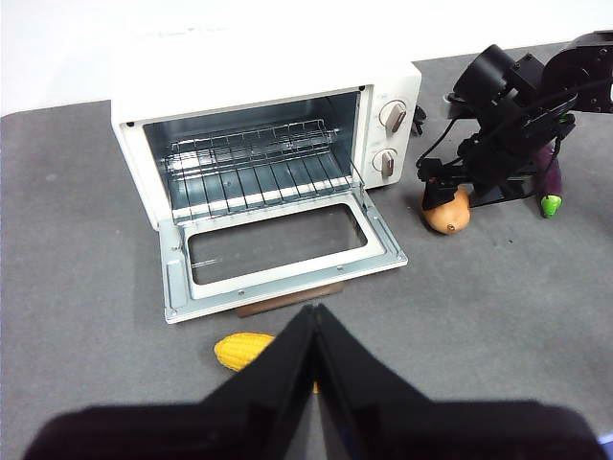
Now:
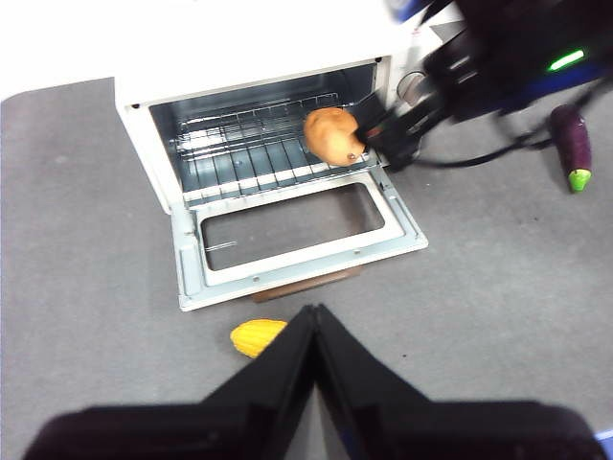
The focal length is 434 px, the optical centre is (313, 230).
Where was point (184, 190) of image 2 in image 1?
[173, 207]
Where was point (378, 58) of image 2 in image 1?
[362, 87]
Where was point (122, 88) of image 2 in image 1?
[117, 107]
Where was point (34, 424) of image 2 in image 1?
[14, 435]
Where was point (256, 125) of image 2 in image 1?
[244, 147]
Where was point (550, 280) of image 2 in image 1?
[524, 298]
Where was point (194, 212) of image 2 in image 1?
[182, 228]
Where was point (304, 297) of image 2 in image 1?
[288, 312]
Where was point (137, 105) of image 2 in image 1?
[132, 123]
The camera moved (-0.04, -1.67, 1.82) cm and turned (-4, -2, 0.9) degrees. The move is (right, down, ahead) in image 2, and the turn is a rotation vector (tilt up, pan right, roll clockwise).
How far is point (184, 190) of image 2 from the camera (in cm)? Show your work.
Same point in image 1: (173, 207)
Lens distortion: small
Corrected for the turn = (173, 207) rotated by (4, 2, -0.9) degrees = (188, 179)
Disparity in y = 179 - 190 = -11 px
Pixels from centre = 179 - 230 = -51 px
Depth = (focal length * move down - pixels from centre * move ahead) / disparity = (434 * (-1.67) - (-51) * 1.82) / (-11) = (-724.78 - (-92.82)) / (-11) = -631.96 / (-11) = 57.5 cm
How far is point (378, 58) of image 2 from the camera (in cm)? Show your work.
Same point in image 1: (362, 87)
Lens distortion: small
Corrected for the turn = (362, 87) rotated by (4, 2, -0.9) degrees = (376, 51)
Disparity in y = 51 - 58 = -7 px, too small to triangulate
Depth by eye ~ 47.6 cm
